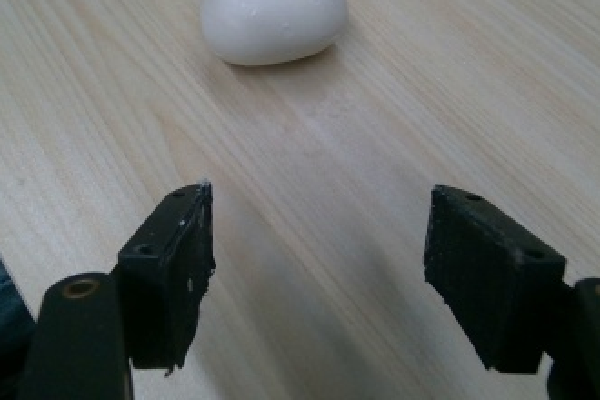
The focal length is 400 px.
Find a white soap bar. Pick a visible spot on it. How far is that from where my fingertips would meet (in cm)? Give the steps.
Where the fingertips would meet: at (312, 204), depth: about 11.2 cm
White soap bar: at (275, 11), depth: about 12.8 cm
Forward = object depth - fingertip depth = 12.8 - 11.2 = 1.6 cm
Right of the fingertips: about -1.1 cm
Down from the fingertips: about -6.2 cm
Straight-line distance = sqrt(forward^2 + right^2 + down^2) = sqrt(1.6^2 + (-1.1)^2 + (-6.2)^2) = 6.5 cm
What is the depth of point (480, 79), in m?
0.154
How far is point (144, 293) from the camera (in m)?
0.067
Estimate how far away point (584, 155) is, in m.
0.144
